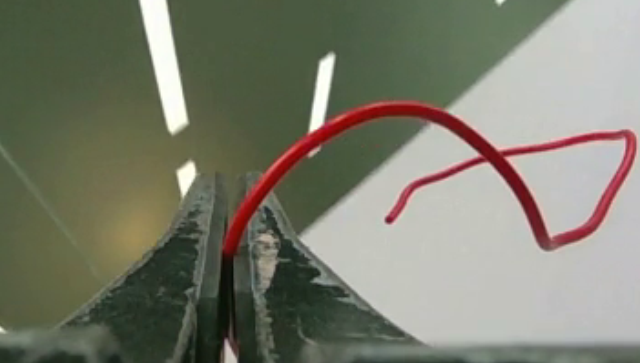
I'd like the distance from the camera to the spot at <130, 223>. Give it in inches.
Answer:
about 39.3 in
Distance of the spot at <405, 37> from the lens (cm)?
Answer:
about 110.3 cm
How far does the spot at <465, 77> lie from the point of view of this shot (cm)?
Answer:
about 109.5 cm
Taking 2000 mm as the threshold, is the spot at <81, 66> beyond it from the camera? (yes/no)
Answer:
no
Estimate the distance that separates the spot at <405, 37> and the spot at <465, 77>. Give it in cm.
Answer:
about 9.9 cm
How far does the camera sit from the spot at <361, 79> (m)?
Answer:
about 1.081 m
